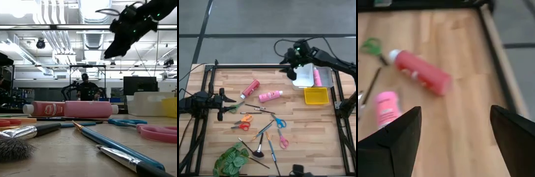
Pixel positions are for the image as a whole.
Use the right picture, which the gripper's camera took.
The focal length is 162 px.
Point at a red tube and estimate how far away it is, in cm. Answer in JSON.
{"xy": [420, 71], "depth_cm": 35.7}
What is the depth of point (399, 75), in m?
0.40
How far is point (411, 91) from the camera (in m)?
0.38
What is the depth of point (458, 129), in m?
0.33
